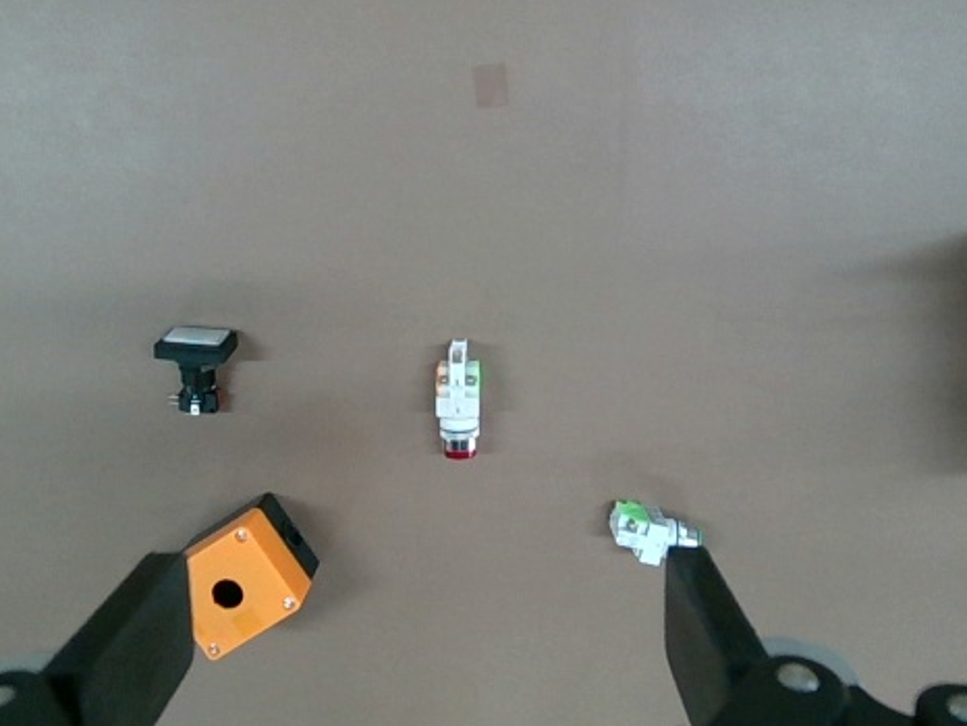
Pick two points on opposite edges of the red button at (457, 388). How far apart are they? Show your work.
Actual size ≈ 8.3 cm
Edge pixels: (457, 341), (457, 457)
Apparent size = 457 - 341 = 116 px
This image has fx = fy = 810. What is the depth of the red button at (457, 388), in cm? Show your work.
Depth = focal length × actual size / apparent size = 810 × 8.3 / 116 = 58.0 cm
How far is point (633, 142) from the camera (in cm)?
57.4
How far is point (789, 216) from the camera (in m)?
0.578
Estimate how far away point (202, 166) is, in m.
0.580
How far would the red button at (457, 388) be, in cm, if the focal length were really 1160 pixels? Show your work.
Depth = focal length × actual size / apparent size = 1160 × 8.3 / 116 = 83.0 cm
